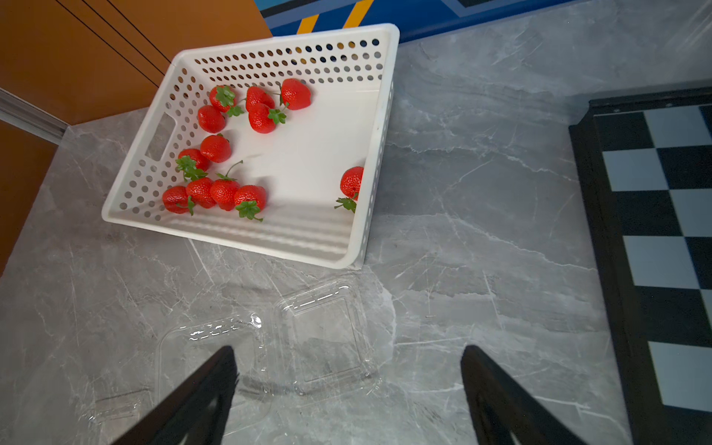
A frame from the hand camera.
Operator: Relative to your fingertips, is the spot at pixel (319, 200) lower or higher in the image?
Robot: higher
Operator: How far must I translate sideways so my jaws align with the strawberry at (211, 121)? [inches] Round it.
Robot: left by 9in
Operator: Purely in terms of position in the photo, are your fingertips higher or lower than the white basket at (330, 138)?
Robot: lower
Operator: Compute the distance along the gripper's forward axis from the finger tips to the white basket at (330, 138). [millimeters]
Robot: about 303mm
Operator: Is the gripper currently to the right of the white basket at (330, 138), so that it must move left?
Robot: yep
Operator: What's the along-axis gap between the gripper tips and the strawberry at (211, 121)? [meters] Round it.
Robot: about 0.36m
